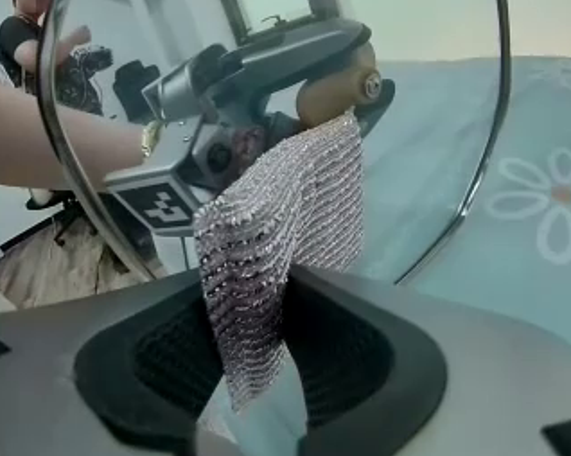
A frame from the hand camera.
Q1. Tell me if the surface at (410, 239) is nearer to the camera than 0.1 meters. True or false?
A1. False.

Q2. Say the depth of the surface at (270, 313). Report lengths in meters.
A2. Around 0.097 meters.

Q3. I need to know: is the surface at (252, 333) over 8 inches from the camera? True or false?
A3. False.

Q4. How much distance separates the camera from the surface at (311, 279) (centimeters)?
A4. Around 9.5 centimeters.

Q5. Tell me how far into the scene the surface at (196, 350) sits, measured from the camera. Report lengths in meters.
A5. Around 0.090 meters.

